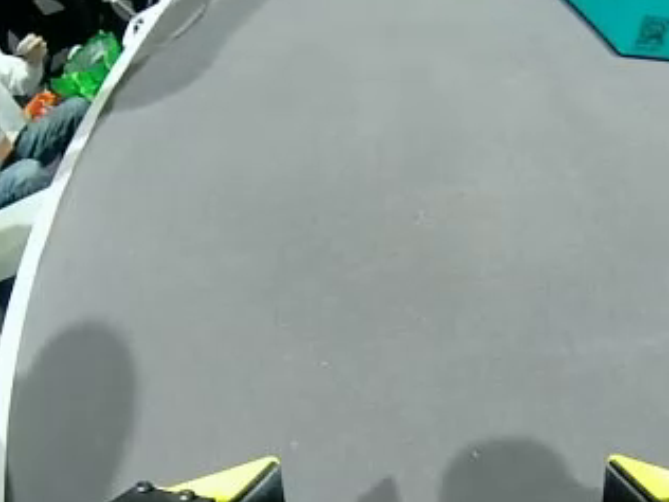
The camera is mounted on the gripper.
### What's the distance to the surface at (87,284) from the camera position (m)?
The camera is 0.334 meters from the surface at (87,284).

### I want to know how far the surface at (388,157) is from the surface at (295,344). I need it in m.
Around 0.165 meters.

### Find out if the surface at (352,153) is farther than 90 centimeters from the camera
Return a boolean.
false

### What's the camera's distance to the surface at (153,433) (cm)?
Roughly 25.1 centimeters from the viewpoint.

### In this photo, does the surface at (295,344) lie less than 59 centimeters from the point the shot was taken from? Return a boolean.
true

